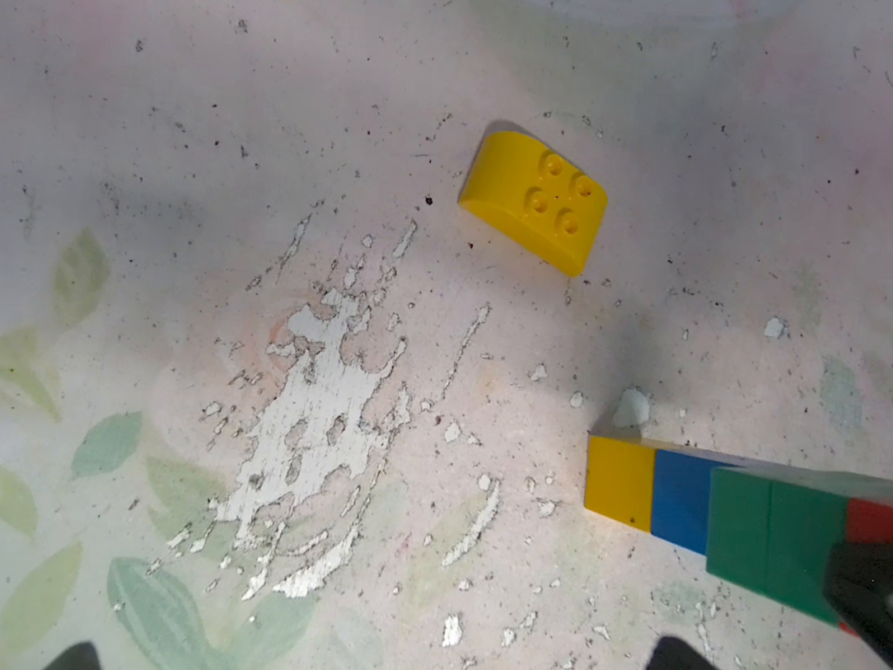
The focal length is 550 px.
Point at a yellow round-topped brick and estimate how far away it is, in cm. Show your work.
Position in the image: (526, 190)
Edge pixels: (477, 157), (595, 236)
Span in the image = sqrt((595 - 477)^2 + (236 - 157)^2) = 142 px
Real span ≈ 5.9 cm
Distance from the camera = focal length * real span / span in the image = 550 * 5.9 / 142 = 22.9 cm
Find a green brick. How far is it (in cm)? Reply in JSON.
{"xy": [741, 489], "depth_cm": 17.1}
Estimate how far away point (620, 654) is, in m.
0.26
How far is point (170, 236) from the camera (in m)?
0.20
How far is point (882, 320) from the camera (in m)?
0.32
